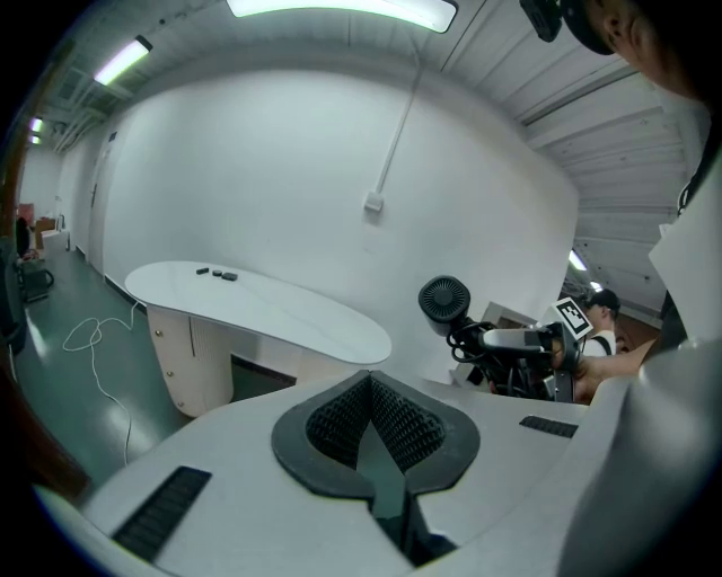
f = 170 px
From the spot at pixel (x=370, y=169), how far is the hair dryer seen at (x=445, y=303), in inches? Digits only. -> 37.3
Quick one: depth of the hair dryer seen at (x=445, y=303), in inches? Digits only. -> 8.6
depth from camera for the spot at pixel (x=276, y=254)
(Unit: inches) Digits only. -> 36.8
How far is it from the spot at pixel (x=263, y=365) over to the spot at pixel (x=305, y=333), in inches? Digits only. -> 33.4
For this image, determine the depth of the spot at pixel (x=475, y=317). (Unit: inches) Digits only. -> 42.7
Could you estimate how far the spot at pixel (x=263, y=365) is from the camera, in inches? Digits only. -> 42.6
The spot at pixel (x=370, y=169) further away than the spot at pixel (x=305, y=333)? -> yes
